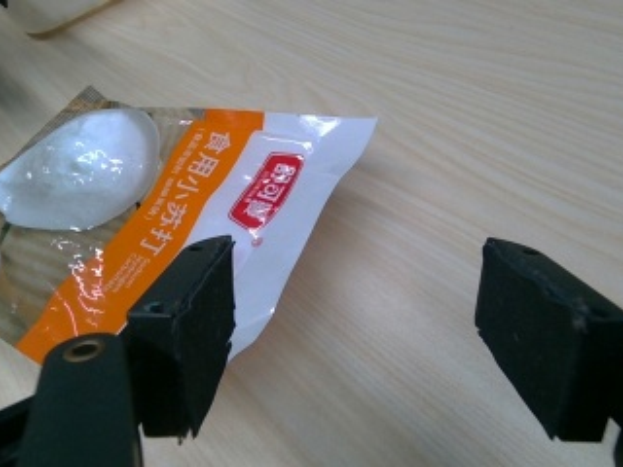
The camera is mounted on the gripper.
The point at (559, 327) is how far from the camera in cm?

around 7.1 cm

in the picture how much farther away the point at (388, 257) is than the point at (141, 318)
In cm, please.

around 12.6 cm

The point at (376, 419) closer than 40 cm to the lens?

yes

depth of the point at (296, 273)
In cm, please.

around 19.4 cm

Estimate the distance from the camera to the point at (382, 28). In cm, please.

around 30.7 cm

